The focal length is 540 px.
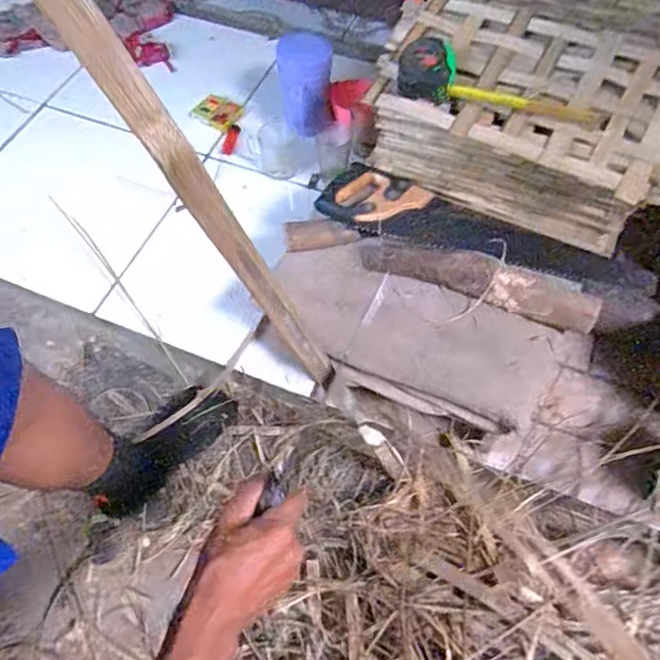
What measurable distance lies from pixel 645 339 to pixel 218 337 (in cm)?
65.3

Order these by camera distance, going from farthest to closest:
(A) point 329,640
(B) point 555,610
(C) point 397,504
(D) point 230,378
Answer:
(D) point 230,378 → (C) point 397,504 → (A) point 329,640 → (B) point 555,610

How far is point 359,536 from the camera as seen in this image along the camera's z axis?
0.730m

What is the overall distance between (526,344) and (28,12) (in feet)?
4.516

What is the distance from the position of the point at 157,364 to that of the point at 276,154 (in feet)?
1.504

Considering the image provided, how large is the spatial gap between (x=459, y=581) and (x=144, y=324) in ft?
2.036

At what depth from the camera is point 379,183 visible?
806 millimetres

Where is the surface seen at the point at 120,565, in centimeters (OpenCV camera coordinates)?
(-30.0, 33.7, 77.4)

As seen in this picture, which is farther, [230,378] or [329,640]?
[230,378]

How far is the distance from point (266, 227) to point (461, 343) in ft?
1.703

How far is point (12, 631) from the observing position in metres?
0.736

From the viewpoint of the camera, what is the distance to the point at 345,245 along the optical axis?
788mm

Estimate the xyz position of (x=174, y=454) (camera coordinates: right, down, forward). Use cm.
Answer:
(-23.9, 19.1, 83.0)

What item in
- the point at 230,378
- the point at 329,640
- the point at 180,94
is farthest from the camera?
the point at 180,94

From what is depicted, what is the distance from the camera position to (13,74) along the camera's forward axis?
1250 mm

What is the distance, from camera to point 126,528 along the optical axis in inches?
31.40

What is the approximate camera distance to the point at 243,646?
69.3 cm

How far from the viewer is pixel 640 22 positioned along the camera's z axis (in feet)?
2.381

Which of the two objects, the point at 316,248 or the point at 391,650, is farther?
the point at 316,248

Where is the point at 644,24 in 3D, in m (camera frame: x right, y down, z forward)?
(0.421, -0.410, 0.725)

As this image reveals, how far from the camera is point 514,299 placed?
69.3 centimetres

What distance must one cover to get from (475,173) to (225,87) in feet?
2.290
